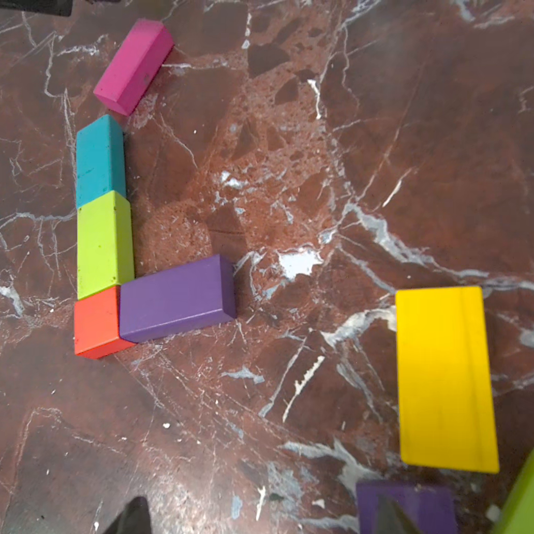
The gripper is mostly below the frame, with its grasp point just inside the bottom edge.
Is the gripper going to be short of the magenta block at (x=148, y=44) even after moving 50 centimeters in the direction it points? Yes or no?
no
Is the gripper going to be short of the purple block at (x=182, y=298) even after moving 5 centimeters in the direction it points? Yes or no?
yes
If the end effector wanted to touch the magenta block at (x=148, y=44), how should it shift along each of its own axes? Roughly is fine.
left: 8 centimeters / up: 13 centimeters / forward: 22 centimeters
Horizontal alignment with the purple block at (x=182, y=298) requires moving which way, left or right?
left
